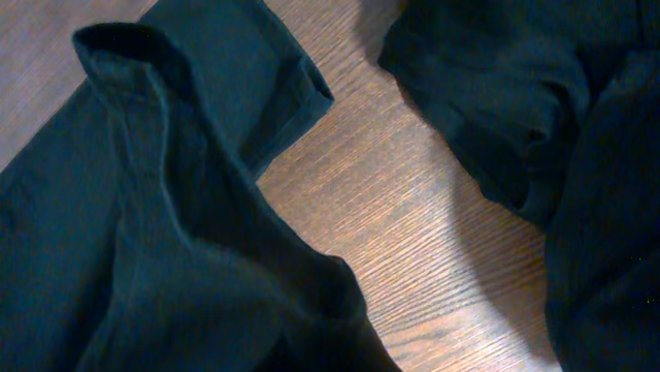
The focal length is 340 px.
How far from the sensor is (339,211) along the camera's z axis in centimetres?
23.2

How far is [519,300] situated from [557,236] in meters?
0.07

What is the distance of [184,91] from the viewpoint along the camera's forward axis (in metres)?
0.23

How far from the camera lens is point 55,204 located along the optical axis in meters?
0.26

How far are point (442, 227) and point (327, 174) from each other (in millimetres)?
85

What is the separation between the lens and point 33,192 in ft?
0.87

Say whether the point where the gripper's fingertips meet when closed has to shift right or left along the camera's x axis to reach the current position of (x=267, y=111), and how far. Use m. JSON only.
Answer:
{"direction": "left", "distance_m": 0.041}

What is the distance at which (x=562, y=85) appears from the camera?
5.66 inches

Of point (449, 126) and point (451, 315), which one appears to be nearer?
point (449, 126)

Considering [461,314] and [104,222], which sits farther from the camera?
[104,222]

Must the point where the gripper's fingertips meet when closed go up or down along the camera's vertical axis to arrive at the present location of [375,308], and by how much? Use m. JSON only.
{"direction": "down", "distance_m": 0.053}

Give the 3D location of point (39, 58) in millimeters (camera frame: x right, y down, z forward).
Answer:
(-219, -96, 253)

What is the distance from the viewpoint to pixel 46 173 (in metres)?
0.26

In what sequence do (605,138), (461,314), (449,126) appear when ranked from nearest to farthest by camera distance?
(605,138) < (449,126) < (461,314)

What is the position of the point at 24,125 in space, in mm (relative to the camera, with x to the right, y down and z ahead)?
(-240, -47, 263)

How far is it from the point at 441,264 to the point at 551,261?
0.07m

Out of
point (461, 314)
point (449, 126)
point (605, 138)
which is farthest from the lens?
point (461, 314)

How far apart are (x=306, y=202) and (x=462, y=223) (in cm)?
10.5

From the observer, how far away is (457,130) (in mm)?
199

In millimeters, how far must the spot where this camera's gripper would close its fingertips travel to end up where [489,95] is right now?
130

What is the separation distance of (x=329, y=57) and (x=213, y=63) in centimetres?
8.1

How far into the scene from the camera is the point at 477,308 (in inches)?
8.87

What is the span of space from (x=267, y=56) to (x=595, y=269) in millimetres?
220

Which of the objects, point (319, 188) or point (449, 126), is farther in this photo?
point (319, 188)

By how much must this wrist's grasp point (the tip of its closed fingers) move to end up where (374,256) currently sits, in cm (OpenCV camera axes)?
(3.3, 1.5, 13.7)

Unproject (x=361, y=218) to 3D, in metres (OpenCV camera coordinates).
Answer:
(0.024, 0.023, 0.230)

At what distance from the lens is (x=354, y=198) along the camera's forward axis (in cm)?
22.9
